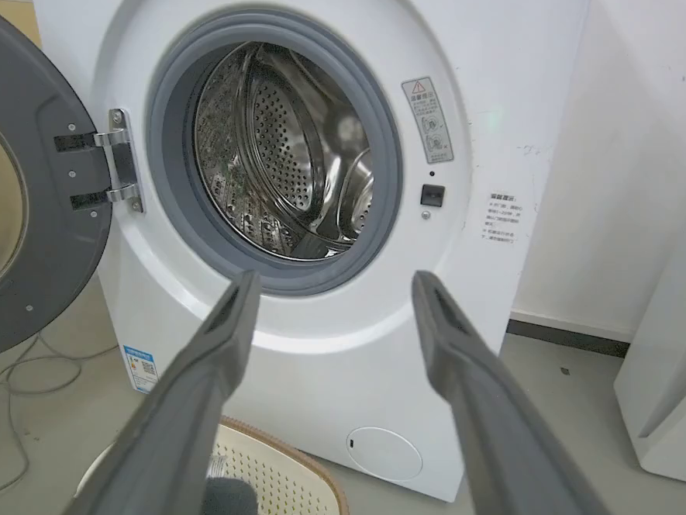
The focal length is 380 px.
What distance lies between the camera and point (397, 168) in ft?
1.298

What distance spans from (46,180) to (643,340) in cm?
97.0

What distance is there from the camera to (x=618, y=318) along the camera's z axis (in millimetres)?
865

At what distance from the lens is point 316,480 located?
46.6 cm

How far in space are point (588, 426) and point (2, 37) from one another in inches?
41.50

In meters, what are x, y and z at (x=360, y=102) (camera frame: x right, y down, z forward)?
(0.018, -0.152, 0.377)

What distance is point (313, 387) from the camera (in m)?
0.546

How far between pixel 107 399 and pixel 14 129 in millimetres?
556

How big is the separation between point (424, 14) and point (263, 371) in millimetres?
484

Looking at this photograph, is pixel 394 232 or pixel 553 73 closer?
pixel 553 73

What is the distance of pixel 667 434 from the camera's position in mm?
588

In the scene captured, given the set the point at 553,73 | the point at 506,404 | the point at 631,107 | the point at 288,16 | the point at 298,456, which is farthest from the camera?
the point at 631,107

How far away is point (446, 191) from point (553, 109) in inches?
4.49

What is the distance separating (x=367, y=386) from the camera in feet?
1.680

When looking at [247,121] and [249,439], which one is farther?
[247,121]

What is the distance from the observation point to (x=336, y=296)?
0.489 m

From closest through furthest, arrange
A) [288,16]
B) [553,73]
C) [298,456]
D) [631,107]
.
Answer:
[553,73] → [288,16] → [298,456] → [631,107]

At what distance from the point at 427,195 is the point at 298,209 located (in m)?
0.520

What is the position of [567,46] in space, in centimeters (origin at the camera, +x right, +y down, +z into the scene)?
(17.2, -16.3, 29.6)

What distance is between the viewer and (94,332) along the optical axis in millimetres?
936

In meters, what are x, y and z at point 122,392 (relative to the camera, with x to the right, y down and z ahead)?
(-0.452, 0.277, 0.762)

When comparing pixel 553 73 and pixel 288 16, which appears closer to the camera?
pixel 553 73

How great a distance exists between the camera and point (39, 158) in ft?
1.412
